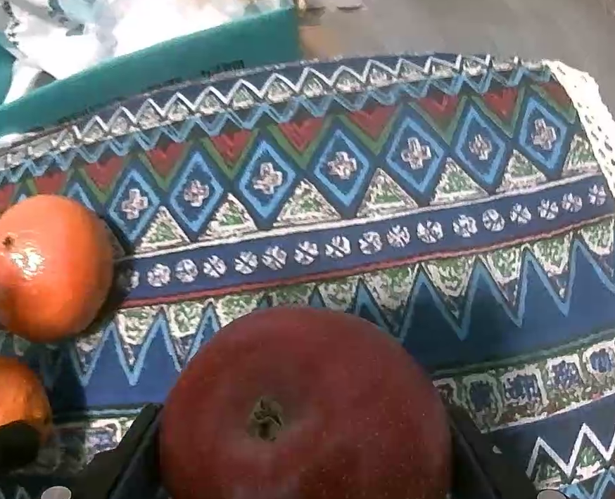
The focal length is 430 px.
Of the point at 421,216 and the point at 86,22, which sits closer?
the point at 421,216

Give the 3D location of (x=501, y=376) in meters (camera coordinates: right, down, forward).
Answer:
(0.077, 0.049, 0.155)

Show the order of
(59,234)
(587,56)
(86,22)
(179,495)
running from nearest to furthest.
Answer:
1. (179,495)
2. (59,234)
3. (86,22)
4. (587,56)

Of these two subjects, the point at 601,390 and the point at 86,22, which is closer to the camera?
the point at 601,390

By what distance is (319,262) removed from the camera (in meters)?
0.193

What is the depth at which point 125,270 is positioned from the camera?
0.201 m

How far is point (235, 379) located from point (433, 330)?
4.34 inches

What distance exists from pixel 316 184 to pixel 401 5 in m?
0.982

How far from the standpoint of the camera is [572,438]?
130 millimetres

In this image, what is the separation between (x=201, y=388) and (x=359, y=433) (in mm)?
35

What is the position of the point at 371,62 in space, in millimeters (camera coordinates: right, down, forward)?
(35, -105, 226)

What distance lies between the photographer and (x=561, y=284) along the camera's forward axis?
0.538 feet

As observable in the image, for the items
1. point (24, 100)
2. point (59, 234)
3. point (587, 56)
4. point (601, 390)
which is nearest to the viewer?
point (601, 390)

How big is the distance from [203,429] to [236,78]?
202 millimetres

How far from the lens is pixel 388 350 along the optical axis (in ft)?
0.283

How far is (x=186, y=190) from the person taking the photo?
0.701 ft

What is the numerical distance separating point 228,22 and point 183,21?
0.204ft

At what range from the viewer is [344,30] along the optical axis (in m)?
0.908

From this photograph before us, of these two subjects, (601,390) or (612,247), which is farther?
(612,247)

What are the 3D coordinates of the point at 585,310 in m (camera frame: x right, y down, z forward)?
(0.117, 0.022, 0.155)

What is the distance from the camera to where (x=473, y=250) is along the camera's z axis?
183 mm

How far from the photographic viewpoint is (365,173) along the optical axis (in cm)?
20.7

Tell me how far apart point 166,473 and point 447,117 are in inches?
7.86
